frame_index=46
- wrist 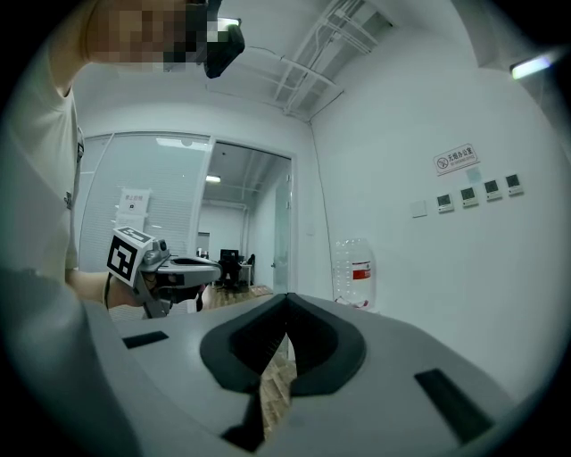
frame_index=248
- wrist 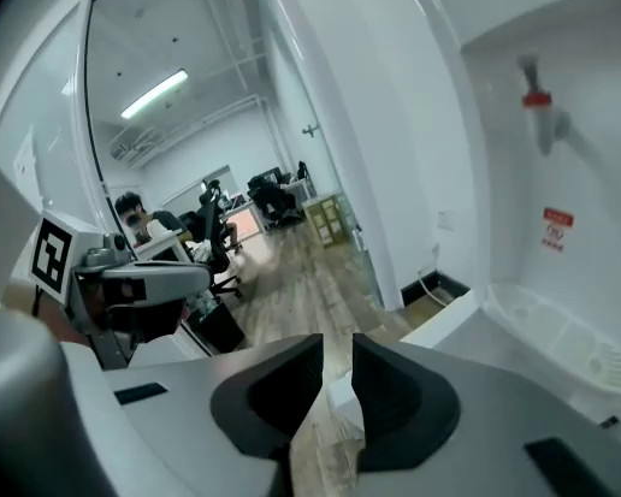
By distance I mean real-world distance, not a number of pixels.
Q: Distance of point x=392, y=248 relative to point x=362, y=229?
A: Approx. 0.15 metres
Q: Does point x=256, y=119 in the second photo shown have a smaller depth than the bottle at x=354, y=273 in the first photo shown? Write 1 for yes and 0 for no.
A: 0
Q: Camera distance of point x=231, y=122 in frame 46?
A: Approx. 1.25 metres
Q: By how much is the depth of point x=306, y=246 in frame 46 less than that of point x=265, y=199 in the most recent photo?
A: 1.82 metres
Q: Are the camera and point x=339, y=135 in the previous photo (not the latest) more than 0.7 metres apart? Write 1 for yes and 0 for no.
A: 1
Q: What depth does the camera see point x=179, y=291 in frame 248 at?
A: Approx. 0.15 metres
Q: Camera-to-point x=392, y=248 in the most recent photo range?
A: Approx. 0.67 metres
